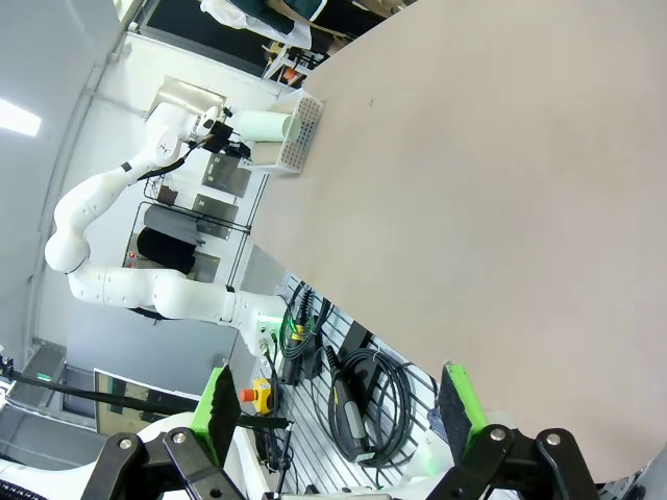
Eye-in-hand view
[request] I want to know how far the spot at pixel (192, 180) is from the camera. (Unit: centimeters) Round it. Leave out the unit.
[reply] 406
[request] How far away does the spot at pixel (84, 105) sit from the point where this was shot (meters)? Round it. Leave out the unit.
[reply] 3.25
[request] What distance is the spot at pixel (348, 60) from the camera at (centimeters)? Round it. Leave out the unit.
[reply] 84
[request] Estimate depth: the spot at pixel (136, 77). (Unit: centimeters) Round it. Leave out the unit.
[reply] 354
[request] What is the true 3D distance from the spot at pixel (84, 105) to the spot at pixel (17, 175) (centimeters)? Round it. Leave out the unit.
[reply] 132
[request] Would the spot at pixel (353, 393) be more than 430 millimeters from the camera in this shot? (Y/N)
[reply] Y
